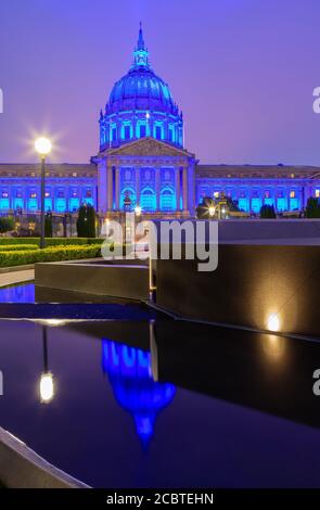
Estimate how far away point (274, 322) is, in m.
6.39
